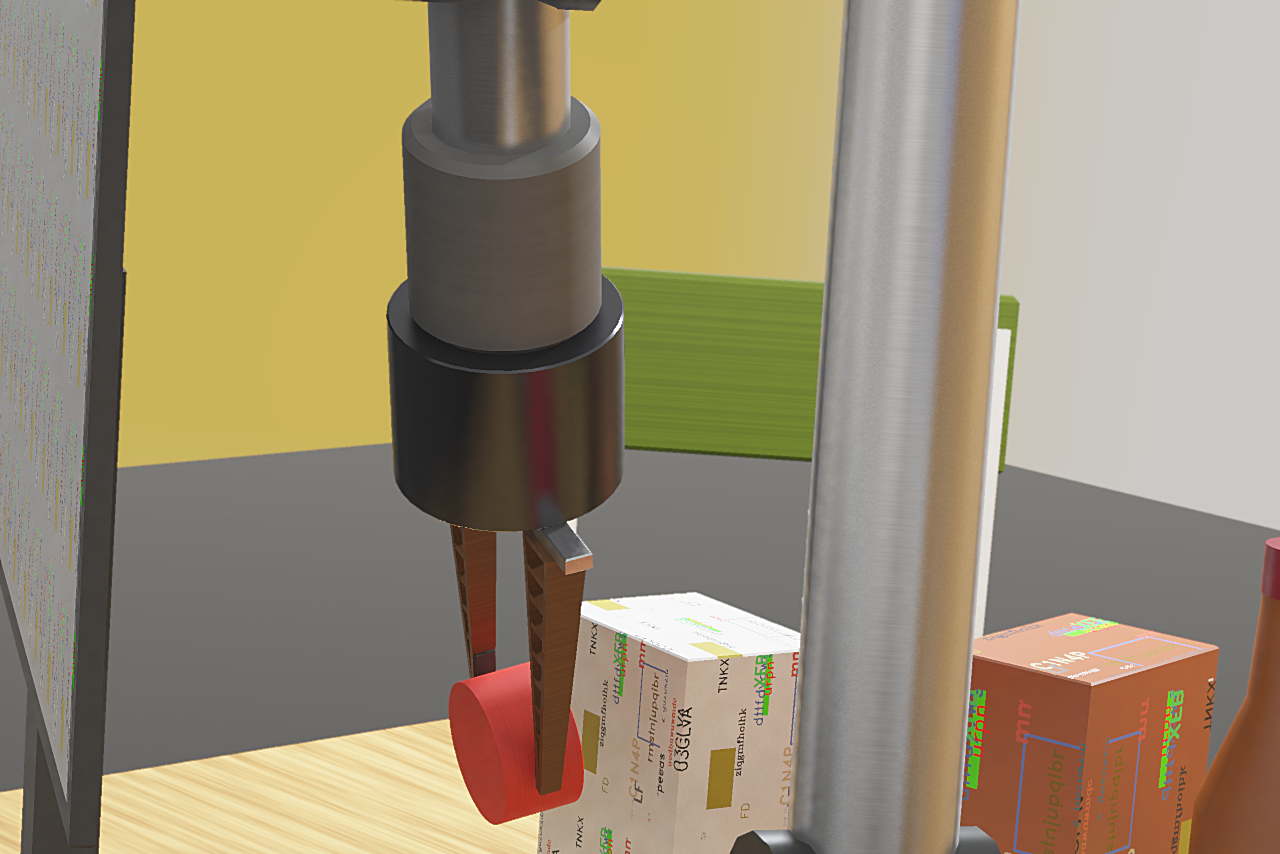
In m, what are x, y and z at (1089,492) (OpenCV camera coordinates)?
(0.886, 0.129, 6.894)

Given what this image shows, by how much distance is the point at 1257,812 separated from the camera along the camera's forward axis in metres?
1.176

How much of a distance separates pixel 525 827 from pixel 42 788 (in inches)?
13.31

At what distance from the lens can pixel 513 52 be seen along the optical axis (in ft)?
3.367

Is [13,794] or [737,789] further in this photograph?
[13,794]

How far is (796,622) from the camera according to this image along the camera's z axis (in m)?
5.590

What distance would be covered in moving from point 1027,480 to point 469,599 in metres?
5.845

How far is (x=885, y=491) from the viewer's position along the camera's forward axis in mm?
842

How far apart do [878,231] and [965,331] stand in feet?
0.105

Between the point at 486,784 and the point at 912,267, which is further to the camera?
the point at 486,784

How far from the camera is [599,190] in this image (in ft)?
3.510

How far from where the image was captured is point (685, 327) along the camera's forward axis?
3.162m

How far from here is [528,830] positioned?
5.218 ft

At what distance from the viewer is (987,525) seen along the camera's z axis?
3188 mm

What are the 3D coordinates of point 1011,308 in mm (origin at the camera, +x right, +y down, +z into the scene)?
(336, -107, 3164)

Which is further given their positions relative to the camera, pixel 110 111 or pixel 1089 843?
pixel 1089 843

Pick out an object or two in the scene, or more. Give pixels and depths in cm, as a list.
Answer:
- cap (506,746): 116.6 cm

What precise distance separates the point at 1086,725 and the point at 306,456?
5.509 metres
